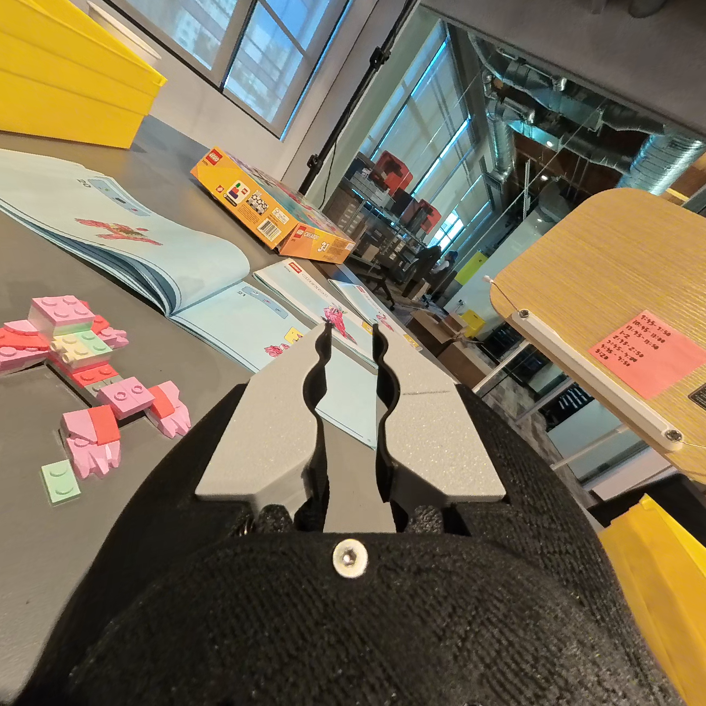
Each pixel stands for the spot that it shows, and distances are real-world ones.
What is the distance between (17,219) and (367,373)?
31.3 cm

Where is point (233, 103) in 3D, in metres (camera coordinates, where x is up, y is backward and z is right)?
(2.189, -2.599, -1.047)

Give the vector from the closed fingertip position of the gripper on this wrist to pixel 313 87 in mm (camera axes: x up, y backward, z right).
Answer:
(2606, -2771, -390)

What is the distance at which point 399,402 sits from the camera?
0.09 m

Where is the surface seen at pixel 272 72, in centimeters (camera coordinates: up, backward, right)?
(255.5, -269.5, -73.1)

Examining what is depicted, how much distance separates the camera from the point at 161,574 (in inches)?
2.03

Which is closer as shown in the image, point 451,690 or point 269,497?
point 451,690

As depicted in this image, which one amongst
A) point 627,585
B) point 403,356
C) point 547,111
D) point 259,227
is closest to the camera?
point 403,356

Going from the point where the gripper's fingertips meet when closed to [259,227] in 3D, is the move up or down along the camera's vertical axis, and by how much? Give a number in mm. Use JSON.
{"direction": "up", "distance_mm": 177}

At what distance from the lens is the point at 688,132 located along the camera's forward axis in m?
1.94

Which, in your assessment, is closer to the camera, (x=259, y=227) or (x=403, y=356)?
(x=403, y=356)

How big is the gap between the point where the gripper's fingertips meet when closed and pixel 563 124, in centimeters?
481.0

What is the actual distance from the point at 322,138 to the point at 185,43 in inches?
50.95

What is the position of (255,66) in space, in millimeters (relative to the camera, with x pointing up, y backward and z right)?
(2495, -2578, -853)

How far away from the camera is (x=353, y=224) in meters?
3.91

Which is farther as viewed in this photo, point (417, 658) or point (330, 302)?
point (330, 302)

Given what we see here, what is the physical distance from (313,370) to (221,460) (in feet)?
0.13

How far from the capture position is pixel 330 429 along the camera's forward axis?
0.796 feet

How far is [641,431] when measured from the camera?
32.1cm

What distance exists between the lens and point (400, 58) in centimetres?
286.8

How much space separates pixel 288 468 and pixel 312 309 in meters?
0.34

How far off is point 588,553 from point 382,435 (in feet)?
0.15

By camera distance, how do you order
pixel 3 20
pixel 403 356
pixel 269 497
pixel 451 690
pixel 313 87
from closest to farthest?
pixel 451 690, pixel 269 497, pixel 403 356, pixel 3 20, pixel 313 87

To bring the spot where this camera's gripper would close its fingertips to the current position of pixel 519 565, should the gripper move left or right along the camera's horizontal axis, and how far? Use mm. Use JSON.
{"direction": "right", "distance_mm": 28}

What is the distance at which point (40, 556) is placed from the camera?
10.0 centimetres

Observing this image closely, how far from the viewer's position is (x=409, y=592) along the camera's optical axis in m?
0.05

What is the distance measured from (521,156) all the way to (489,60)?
2289mm
